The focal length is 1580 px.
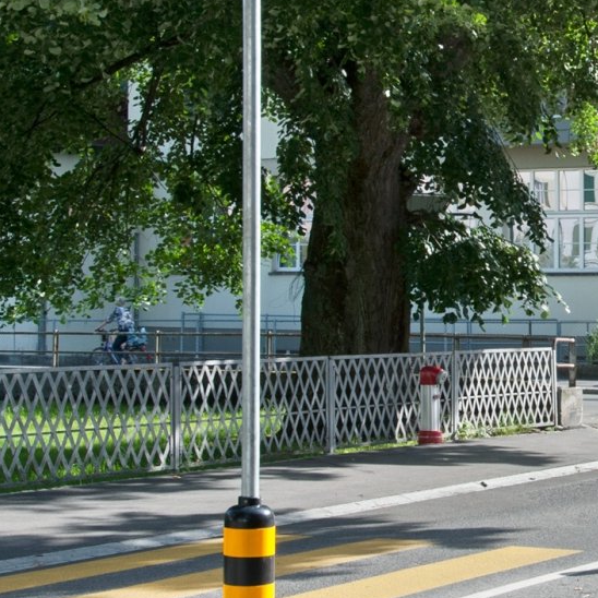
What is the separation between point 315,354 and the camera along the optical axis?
801 inches

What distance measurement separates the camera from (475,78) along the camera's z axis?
20357 millimetres

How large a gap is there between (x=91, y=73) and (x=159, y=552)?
8.95m

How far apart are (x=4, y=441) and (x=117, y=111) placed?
796cm

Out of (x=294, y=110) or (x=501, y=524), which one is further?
(x=294, y=110)

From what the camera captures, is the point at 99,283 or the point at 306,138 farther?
the point at 99,283

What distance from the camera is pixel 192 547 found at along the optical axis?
11100 mm

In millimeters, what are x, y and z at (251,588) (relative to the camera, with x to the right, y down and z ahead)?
(-177, 1090, 6005)

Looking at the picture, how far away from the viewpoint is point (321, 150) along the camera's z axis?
17984 mm

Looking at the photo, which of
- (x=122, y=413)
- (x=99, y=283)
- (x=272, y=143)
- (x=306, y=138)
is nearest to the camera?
(x=122, y=413)

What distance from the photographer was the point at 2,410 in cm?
1416

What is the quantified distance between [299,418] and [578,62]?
8.18 meters

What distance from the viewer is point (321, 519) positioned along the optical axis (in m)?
12.5

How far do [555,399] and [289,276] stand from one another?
25.3 metres

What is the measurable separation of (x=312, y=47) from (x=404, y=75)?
1524mm

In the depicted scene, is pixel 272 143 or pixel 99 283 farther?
pixel 272 143

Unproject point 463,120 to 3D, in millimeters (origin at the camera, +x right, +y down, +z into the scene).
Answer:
(2087, -2268, 19935)

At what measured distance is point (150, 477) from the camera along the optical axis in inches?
608

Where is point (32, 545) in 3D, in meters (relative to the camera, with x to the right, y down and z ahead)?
(-1.84, 1.70, 11.08)

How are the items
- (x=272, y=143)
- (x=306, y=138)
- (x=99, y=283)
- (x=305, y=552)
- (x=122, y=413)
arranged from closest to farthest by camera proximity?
(x=305, y=552)
(x=122, y=413)
(x=306, y=138)
(x=99, y=283)
(x=272, y=143)

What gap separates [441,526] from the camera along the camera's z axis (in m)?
12.0

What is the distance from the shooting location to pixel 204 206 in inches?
863

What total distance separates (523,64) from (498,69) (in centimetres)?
35
